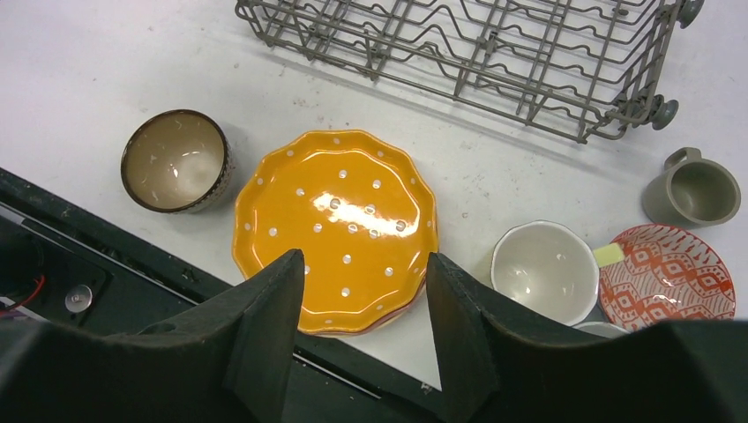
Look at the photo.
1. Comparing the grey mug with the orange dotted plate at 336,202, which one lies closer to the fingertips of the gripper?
The orange dotted plate.
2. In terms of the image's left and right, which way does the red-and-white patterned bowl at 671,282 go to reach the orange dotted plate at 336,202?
Left.
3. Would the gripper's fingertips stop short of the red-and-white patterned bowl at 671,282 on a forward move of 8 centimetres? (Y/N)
Y.
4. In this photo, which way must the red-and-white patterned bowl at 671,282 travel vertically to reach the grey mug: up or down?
Up.
